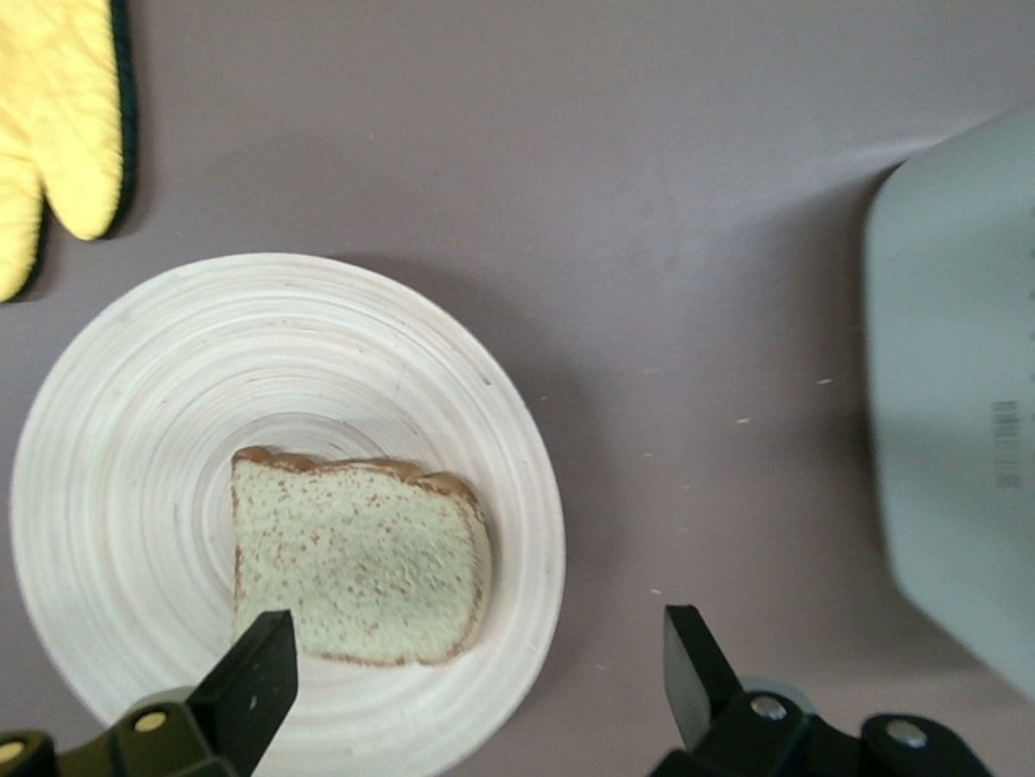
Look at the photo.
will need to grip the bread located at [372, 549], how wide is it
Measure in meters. 0.144 meters
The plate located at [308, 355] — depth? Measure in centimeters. 33.8 centimeters
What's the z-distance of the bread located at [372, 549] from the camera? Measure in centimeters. 33.8 centimeters
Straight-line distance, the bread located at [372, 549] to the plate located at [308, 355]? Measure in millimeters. 111 millimeters
